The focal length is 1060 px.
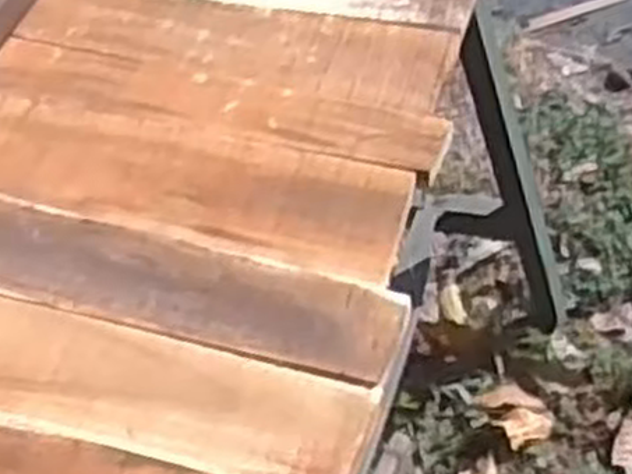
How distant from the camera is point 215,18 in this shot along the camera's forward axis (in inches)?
41.91

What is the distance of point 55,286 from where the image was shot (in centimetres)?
83.8

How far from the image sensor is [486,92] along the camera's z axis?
1.42m

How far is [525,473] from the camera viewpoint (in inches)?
62.57

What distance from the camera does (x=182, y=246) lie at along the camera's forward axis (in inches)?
33.92

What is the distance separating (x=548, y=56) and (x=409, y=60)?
1.44 m

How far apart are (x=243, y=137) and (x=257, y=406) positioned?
11.13 inches

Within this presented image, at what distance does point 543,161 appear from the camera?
2.09 metres

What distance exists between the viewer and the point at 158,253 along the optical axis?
857 mm

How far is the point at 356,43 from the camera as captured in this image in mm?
1022

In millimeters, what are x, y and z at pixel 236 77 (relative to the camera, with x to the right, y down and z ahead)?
(-77, -152, 1003)

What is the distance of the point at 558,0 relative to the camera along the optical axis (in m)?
2.62

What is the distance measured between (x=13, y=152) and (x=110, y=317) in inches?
8.54

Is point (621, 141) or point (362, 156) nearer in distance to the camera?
point (362, 156)

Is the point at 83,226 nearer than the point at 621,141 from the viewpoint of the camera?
Yes

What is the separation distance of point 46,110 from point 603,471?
100.6cm

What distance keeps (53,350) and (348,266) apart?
0.777 ft

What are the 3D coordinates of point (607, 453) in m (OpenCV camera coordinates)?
(0.423, 0.316, 1.606)

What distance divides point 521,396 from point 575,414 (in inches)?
3.27

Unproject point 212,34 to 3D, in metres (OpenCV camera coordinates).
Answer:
(-0.104, -0.203, 1.049)
